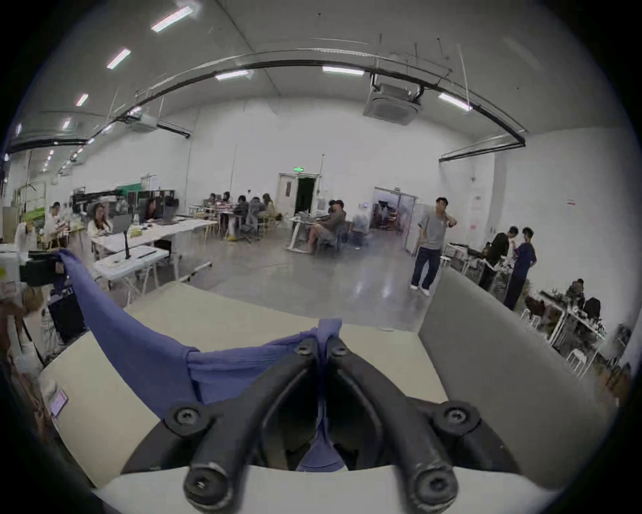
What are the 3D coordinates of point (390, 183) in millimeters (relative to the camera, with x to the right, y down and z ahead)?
(2543, -2693, 6330)

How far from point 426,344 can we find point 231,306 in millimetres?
1307

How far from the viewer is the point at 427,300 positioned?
9.794 feet

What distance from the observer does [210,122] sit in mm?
5806

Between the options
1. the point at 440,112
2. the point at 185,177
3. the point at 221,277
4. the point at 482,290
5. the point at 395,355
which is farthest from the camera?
the point at 185,177

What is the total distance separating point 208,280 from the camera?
7.904ft

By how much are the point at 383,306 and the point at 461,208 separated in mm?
6666

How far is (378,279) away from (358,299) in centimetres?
104.2

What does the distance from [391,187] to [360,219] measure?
5.549 feet

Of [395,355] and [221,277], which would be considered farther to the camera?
[221,277]

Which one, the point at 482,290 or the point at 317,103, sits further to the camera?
the point at 317,103

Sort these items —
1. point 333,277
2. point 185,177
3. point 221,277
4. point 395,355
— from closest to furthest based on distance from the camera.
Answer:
point 395,355
point 221,277
point 333,277
point 185,177

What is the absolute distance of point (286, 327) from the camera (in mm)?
1097

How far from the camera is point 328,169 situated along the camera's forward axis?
249.11 inches

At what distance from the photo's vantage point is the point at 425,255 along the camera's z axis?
119.64 inches

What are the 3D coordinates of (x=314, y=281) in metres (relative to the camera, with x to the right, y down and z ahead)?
(-0.105, 0.398, 3.079)

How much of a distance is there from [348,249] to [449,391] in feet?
16.165

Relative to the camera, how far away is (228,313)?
1.110m

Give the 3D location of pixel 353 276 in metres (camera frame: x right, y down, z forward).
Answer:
(0.622, 0.366, 3.603)

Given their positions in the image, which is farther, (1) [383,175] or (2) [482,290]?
(1) [383,175]

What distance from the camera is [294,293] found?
8.442ft

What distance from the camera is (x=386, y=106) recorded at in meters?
2.686

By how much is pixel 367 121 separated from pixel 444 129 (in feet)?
10.722
